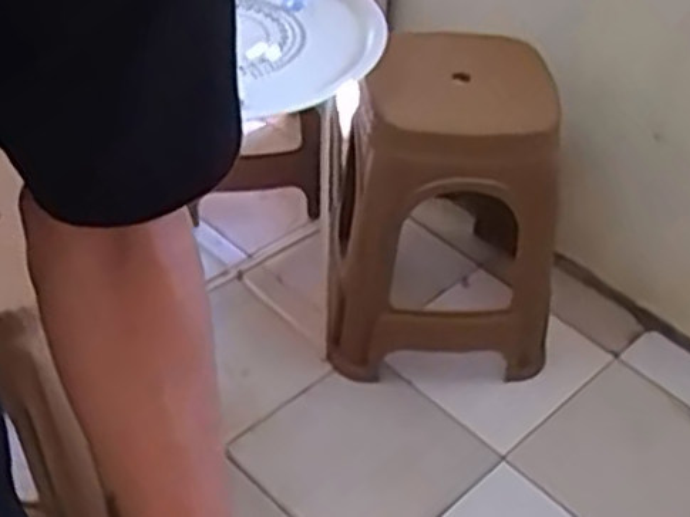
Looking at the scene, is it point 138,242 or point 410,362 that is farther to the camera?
point 410,362

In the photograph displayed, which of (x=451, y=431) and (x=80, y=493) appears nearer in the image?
(x=80, y=493)

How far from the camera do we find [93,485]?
111.8cm

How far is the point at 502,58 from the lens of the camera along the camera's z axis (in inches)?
53.46

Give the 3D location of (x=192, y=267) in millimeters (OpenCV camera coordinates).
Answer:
(-74, 4, 462)

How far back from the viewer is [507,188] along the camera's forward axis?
1319 mm

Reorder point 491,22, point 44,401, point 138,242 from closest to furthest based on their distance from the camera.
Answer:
point 138,242 → point 44,401 → point 491,22

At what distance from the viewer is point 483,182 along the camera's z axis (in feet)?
4.343

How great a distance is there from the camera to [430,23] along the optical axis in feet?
5.286

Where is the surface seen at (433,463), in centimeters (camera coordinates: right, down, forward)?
(13.2, 30.7, 140.4)

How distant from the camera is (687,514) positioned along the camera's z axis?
4.411ft

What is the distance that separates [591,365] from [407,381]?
1.022ft

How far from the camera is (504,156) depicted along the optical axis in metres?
1.317

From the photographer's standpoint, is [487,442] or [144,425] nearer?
[144,425]

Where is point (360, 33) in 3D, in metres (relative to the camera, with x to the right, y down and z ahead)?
(0.022, -0.314, 1.312)

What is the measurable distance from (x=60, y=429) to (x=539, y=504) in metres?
0.683

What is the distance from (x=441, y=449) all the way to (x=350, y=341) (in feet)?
0.716

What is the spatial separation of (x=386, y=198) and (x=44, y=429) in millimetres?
546

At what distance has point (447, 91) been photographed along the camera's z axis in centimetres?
138.6

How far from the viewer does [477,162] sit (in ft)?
4.292

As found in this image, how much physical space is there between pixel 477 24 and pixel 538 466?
0.712 meters

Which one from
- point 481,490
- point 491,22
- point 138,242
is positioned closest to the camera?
point 138,242

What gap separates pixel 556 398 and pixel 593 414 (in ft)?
0.204
